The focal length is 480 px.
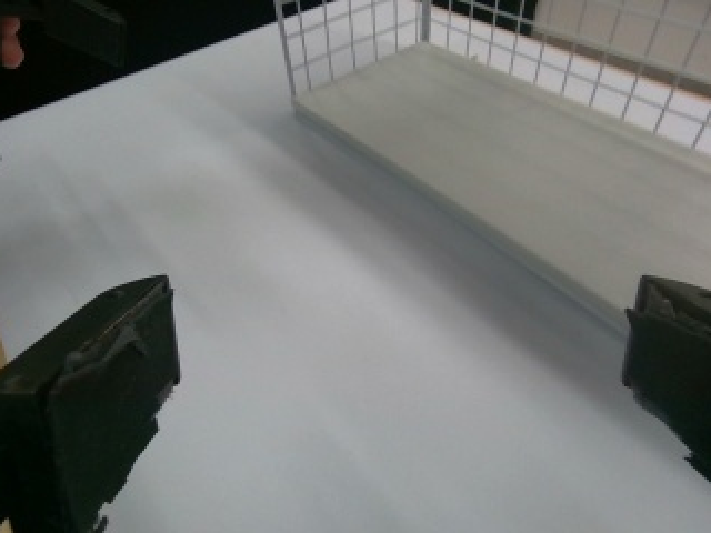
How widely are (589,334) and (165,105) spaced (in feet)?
1.33

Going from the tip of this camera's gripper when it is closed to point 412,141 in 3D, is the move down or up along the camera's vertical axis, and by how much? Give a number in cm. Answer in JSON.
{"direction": "up", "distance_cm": 9.8}

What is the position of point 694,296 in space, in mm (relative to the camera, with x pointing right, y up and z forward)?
(58, -5, 82)

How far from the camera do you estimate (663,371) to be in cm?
8.1

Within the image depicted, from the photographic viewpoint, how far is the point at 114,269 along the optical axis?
307mm

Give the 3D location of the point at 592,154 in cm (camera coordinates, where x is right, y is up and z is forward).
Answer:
(15.9, 7.6, 32.3)

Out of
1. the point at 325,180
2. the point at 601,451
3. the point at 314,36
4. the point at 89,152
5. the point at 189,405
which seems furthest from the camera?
the point at 314,36

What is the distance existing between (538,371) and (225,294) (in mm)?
178

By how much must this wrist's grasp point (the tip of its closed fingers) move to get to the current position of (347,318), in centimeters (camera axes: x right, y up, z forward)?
(-1.3, -2.2, 15.6)

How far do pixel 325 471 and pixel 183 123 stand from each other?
33.1 cm

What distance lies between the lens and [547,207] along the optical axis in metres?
0.29

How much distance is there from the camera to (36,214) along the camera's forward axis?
1.156 feet

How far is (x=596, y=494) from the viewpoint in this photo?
0.20 metres

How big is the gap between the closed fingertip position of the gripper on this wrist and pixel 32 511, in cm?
7.6

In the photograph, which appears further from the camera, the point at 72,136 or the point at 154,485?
the point at 72,136

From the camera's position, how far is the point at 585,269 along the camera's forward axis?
0.844 feet

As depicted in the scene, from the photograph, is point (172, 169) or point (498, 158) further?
point (172, 169)

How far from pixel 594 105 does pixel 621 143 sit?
0.187 ft

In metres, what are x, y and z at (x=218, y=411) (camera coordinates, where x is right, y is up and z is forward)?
(-0.067, -0.071, 0.237)

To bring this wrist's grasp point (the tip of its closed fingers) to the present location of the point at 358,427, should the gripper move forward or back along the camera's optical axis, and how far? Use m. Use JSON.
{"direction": "forward", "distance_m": 0.114}

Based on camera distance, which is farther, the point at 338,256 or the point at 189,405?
the point at 338,256

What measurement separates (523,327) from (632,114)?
0.705 feet

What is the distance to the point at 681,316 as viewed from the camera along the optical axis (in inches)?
3.11

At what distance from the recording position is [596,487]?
0.655 ft

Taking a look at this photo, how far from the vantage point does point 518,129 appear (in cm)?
34.9

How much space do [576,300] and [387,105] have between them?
0.716 feet

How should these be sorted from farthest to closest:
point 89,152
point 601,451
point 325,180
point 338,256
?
1. point 89,152
2. point 325,180
3. point 338,256
4. point 601,451
